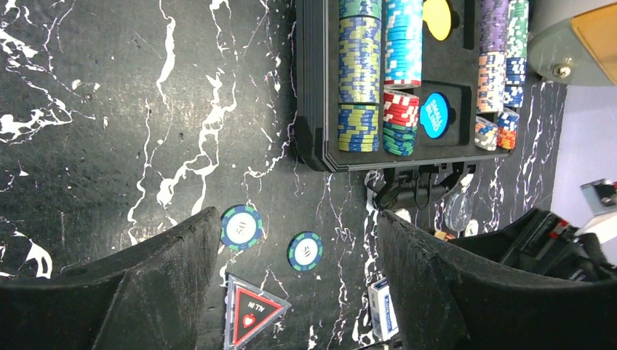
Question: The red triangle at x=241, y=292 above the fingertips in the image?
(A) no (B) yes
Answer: A

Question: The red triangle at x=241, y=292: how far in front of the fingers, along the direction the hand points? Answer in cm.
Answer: 1.7 centimetres

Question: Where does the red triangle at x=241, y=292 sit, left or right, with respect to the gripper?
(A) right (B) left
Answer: B

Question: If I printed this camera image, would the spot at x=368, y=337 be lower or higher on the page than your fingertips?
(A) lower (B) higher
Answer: A

